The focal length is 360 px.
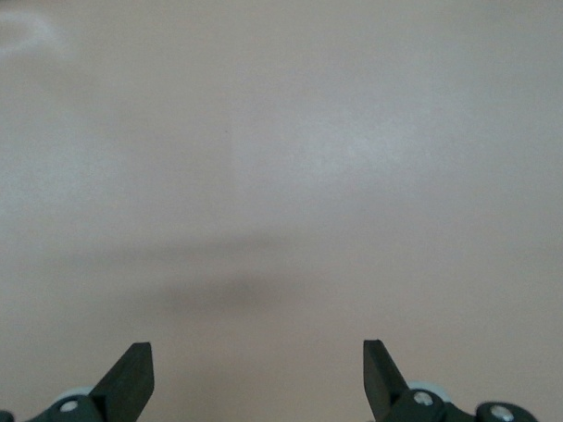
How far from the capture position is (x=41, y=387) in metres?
0.66

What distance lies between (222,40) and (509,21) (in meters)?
0.47

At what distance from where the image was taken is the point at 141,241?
2.068 feet

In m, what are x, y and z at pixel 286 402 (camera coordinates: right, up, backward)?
(0.009, -0.345, -0.638)

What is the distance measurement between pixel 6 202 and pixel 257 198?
45.4 cm

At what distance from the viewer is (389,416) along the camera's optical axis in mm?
96

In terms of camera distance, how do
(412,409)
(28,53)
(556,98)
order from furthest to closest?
(28,53) → (556,98) → (412,409)

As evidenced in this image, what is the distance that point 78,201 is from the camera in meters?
0.63

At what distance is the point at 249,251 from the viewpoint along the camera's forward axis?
0.62 meters

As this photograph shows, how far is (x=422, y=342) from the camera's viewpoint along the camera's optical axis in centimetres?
61.7

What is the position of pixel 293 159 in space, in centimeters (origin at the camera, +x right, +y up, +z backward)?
(2.0, 8.6, -60.7)

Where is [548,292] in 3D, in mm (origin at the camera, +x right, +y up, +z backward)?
(455, -140, -600)

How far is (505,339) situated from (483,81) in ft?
1.44

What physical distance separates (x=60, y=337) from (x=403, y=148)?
69.7 cm

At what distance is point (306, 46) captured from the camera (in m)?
0.59

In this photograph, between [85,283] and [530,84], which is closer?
[530,84]

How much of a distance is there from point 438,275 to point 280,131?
0.36 metres

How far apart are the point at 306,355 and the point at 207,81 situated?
50.4 centimetres

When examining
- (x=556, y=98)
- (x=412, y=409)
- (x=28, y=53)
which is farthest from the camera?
(x=28, y=53)

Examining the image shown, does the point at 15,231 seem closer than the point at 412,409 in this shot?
No

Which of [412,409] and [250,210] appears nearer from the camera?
[412,409]

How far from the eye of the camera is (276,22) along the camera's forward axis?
0.59m

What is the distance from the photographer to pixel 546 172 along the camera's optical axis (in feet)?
1.92
